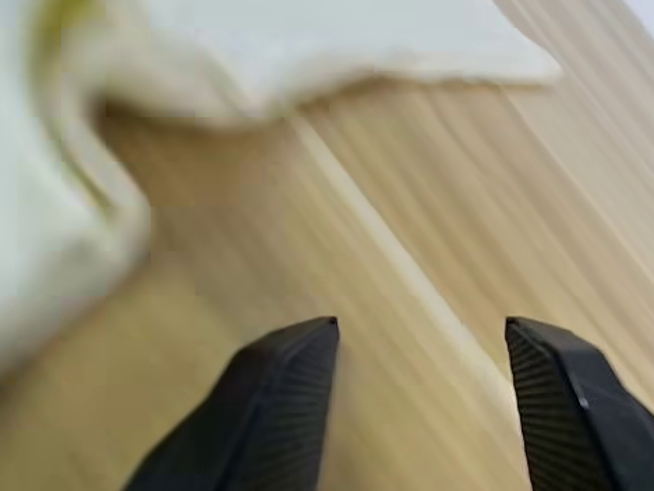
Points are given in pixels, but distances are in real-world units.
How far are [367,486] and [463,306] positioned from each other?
60 mm

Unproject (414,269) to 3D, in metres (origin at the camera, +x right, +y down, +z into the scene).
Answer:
(0.027, 0.007, 0.129)

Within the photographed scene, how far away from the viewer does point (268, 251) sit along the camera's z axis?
0.117 meters

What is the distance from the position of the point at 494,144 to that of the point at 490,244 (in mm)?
46

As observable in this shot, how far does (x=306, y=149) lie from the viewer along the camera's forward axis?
13.5cm

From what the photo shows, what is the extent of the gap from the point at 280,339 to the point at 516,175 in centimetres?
12.5

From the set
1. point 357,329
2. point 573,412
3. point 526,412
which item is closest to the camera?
point 573,412

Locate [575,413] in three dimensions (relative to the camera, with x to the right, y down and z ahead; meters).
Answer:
(0.036, 0.024, 0.056)

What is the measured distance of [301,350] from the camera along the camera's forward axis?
7.5 centimetres

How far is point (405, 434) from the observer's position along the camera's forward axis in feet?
0.341

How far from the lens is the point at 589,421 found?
0.053m

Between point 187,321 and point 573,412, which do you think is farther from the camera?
point 187,321

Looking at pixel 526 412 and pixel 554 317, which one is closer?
pixel 526 412

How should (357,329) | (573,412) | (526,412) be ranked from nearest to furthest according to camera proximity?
(573,412), (526,412), (357,329)

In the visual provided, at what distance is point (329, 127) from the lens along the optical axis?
5.56 inches

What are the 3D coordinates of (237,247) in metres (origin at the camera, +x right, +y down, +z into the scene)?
(-0.023, 0.001, 0.114)

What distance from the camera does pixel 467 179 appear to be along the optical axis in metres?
0.152

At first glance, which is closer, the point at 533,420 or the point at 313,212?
the point at 533,420

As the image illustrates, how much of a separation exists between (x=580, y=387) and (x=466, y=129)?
12.4cm

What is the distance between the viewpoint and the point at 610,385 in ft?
0.191

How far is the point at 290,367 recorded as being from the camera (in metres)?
0.070

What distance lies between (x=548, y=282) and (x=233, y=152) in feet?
0.370
